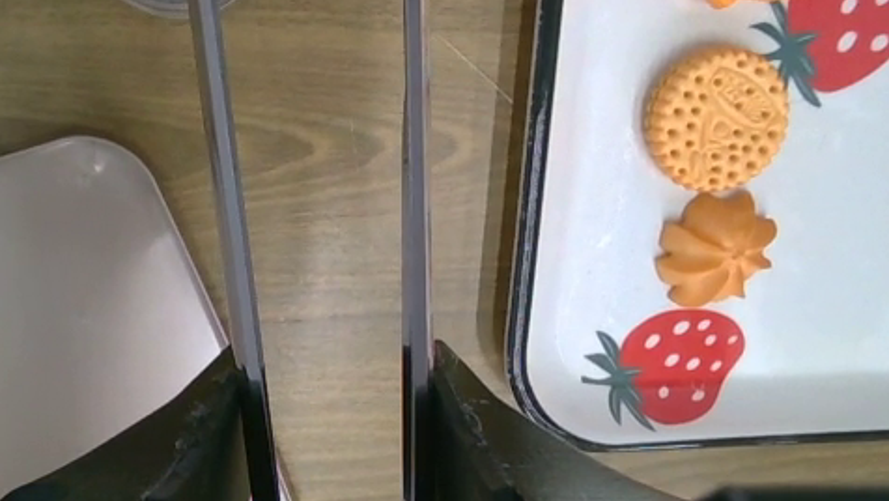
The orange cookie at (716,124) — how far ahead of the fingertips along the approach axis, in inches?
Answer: Roughly 4.3 inches ahead of the tips.
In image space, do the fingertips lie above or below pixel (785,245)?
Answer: In the photo, the fingertips are below pixel (785,245).
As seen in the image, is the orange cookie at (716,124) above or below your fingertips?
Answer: In the image, the orange cookie at (716,124) is above the fingertips.
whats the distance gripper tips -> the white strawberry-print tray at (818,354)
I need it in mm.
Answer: approx 239 millimeters
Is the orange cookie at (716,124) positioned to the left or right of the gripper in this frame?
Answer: Confirmed: right.
